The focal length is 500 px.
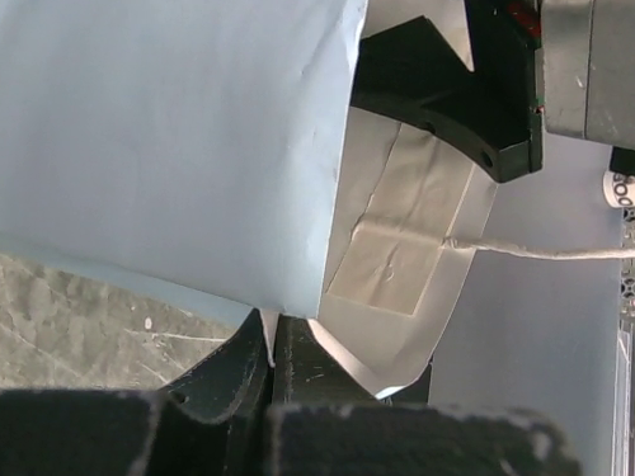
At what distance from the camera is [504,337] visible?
58.0 centimetres

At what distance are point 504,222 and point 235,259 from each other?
1.809 ft

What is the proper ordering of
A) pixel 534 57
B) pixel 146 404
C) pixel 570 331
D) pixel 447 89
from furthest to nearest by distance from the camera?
pixel 570 331 → pixel 447 89 → pixel 534 57 → pixel 146 404

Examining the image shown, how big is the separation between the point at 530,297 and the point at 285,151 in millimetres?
580

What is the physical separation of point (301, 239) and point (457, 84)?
0.128 metres

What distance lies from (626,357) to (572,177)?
284 millimetres

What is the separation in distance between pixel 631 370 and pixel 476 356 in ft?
1.177

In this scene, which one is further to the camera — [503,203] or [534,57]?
[503,203]

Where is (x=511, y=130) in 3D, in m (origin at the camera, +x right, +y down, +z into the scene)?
(0.070, -0.039, 0.183)

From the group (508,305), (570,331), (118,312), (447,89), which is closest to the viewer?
(447,89)

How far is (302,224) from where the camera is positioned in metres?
0.109

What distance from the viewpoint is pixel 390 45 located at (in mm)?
233

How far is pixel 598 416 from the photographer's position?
2.241 ft

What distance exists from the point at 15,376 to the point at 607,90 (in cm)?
33.9

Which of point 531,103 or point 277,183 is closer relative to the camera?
point 277,183

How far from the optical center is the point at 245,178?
0.111m

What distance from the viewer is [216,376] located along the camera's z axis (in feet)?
0.284

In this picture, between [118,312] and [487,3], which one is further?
[118,312]

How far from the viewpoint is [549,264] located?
649mm

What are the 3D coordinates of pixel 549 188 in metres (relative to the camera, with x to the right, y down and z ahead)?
(0.307, -0.065, 0.668)

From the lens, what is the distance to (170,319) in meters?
0.362

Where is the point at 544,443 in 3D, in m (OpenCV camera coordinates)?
(0.015, 0.014, 0.033)

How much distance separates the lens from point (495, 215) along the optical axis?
1.952ft
